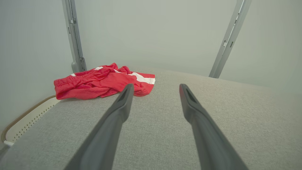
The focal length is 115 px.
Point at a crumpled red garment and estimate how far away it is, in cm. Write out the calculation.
Pixel: (101, 81)
Opposite edges: (54, 83), (155, 78)
Apparent size = √((155 − 54)² + (83 − 78)²) = 101 px
Real size ≈ 30.5 cm
Depth = focal length × real size ÷ apparent size = 115 × 30.5 ÷ 101 = 34.7 cm
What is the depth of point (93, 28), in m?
0.770
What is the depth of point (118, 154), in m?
0.205
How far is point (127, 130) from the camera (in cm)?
24.3
